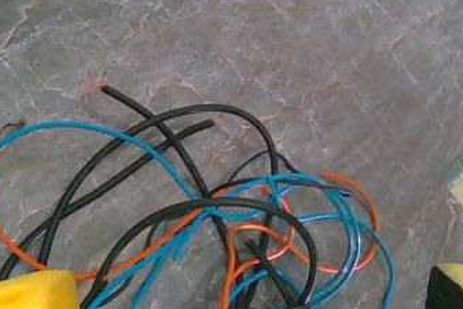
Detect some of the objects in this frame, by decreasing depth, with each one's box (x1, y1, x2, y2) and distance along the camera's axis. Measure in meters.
black wire: [38, 87, 206, 264], 0.188 m
black wire: [44, 103, 279, 250], 0.188 m

